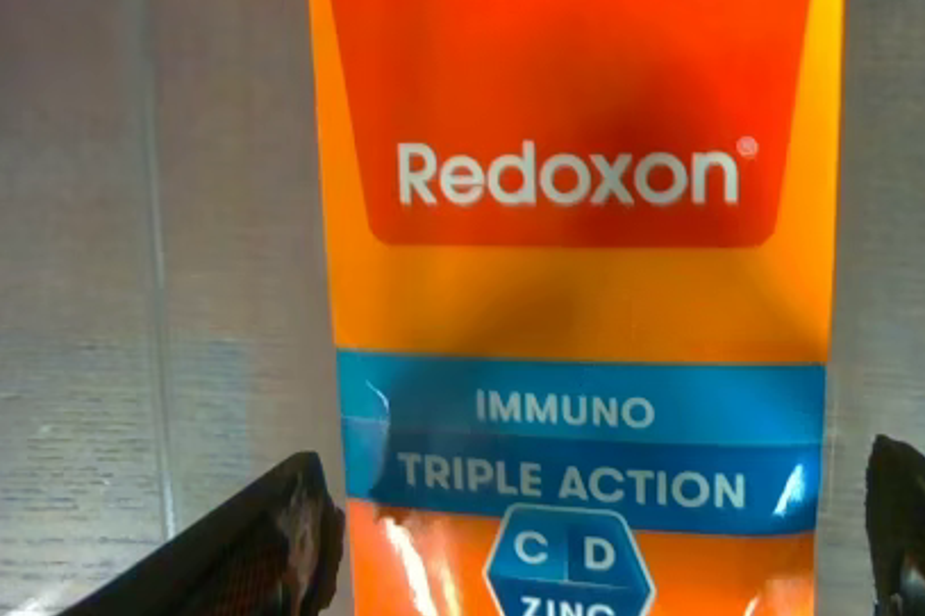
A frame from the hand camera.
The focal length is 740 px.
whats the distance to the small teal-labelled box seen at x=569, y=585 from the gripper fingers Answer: 1.3cm.
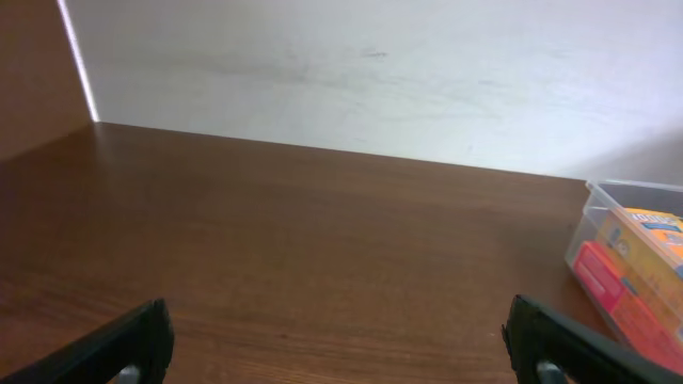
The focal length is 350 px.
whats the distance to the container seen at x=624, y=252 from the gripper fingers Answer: 34.9cm.
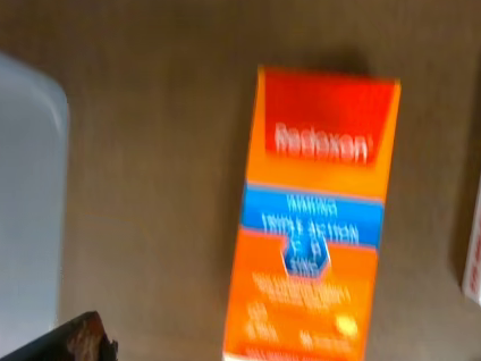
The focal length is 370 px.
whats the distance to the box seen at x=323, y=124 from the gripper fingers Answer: 10.9cm.
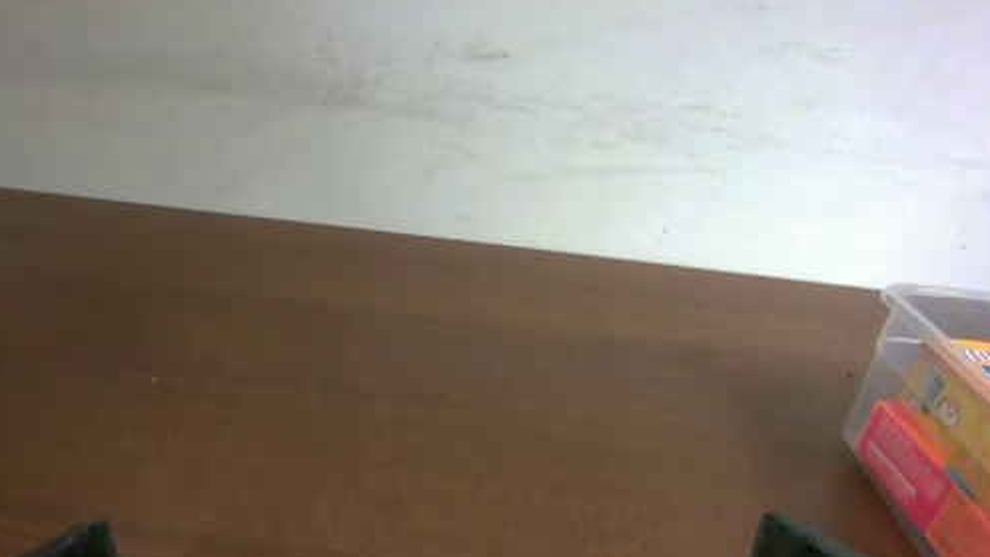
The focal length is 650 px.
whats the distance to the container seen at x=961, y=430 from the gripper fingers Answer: 34.7cm.
